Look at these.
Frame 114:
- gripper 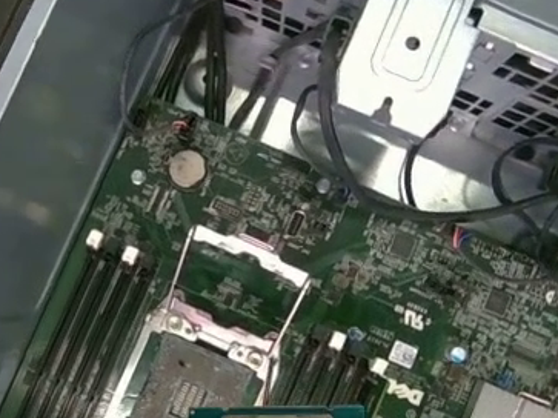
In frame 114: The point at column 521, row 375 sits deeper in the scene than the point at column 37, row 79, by 12.4 cm.
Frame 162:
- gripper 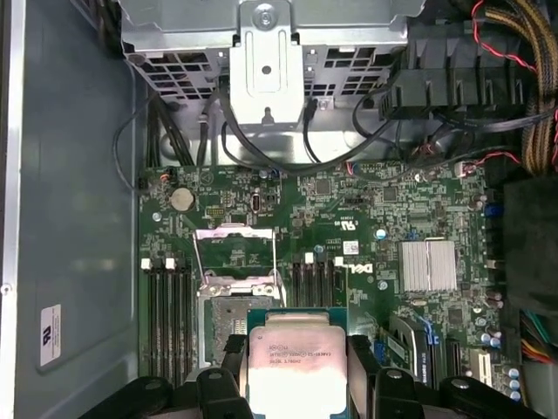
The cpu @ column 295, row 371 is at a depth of 14.6 cm.
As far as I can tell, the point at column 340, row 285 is 29.2 cm from the camera.
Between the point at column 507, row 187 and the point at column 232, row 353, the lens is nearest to the point at column 232, row 353.
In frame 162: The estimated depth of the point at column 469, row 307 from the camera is 29.3 cm.
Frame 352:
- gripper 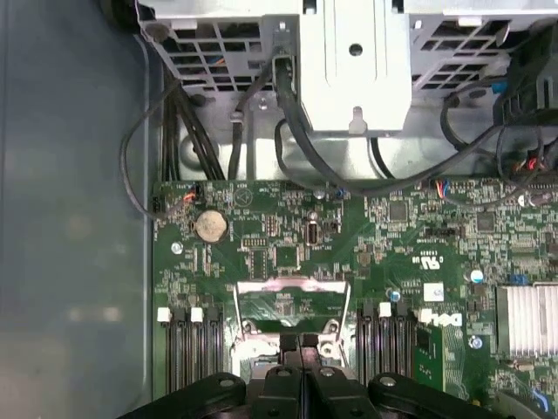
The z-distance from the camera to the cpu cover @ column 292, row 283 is 22.5 cm.
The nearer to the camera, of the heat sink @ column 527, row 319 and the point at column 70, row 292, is the point at column 70, row 292.
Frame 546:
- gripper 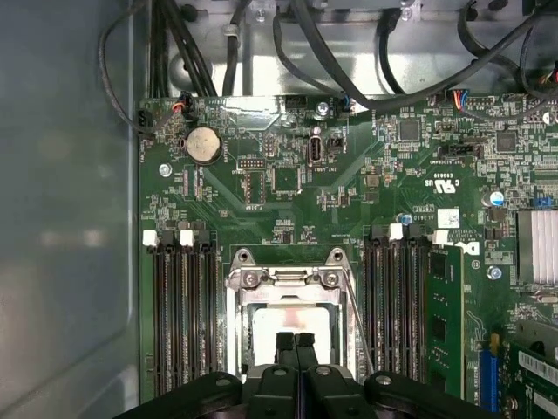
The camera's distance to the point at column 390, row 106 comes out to 19.7 cm.
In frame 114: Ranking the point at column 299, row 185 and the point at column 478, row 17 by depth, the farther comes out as the point at column 299, row 185.
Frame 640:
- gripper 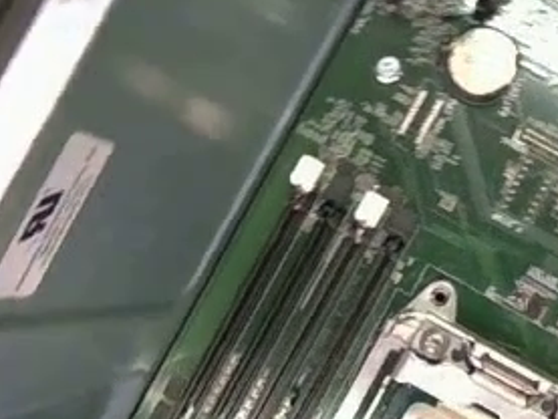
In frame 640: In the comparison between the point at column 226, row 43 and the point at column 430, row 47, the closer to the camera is the point at column 226, row 43.
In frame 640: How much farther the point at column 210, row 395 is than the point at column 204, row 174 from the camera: 4.1 cm.
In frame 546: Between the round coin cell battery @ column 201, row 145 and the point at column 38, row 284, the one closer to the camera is the point at column 38, row 284.
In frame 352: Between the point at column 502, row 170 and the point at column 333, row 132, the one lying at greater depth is the point at column 502, row 170.
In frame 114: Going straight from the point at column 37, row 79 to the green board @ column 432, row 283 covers 22.2 cm.
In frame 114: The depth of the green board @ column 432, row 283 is 32.8 cm.
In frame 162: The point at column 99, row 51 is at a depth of 24.7 cm.
